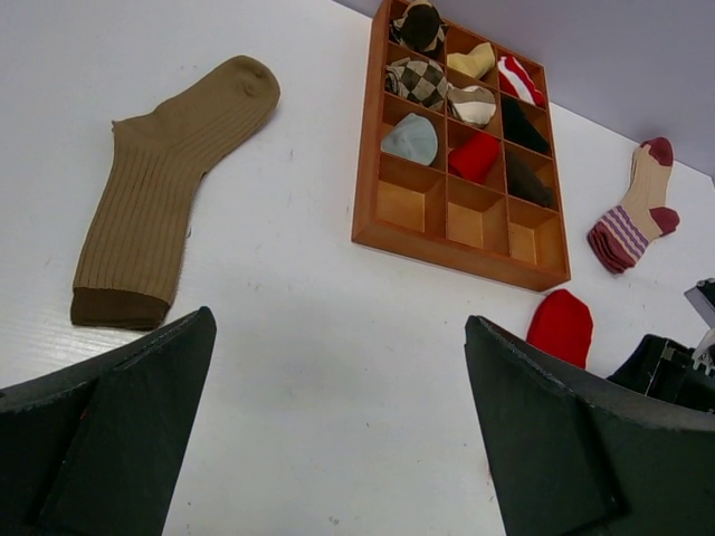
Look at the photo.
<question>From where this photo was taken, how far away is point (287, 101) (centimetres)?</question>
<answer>About 49.7 cm.</answer>
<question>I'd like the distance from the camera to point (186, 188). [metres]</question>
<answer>Somewhere near 0.405 m.</answer>
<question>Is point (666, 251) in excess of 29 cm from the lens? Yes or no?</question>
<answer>Yes</answer>
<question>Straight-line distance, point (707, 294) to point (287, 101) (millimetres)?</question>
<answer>Approximately 438 mm.</answer>
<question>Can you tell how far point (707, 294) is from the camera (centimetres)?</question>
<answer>Around 32.8 cm.</answer>
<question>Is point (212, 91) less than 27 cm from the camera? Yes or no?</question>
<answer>No</answer>
